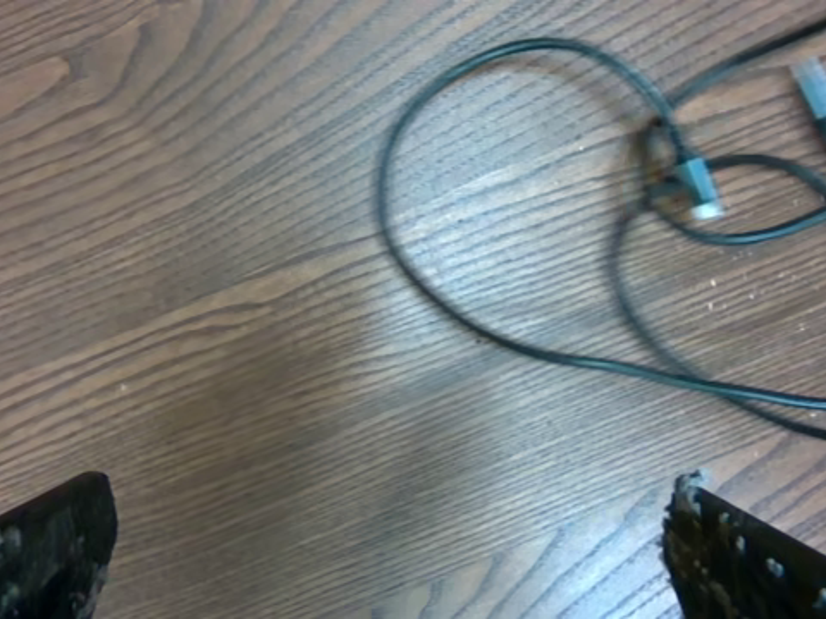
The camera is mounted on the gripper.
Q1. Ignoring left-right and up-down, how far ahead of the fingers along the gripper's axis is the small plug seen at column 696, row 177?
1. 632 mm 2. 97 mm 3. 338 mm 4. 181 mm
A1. 4

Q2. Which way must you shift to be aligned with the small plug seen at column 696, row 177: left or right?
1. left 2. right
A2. 2

